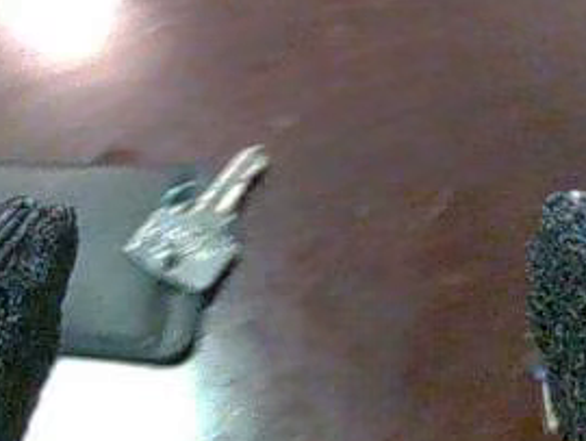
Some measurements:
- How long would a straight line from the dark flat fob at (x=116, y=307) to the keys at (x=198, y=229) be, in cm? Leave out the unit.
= 3.3
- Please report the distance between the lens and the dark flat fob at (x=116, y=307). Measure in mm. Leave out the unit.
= 249
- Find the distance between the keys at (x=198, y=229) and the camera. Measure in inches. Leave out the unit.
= 10.3
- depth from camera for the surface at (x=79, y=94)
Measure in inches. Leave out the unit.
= 11.9
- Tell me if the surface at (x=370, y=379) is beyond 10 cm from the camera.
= Yes
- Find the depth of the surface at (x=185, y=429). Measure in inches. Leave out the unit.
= 9.2
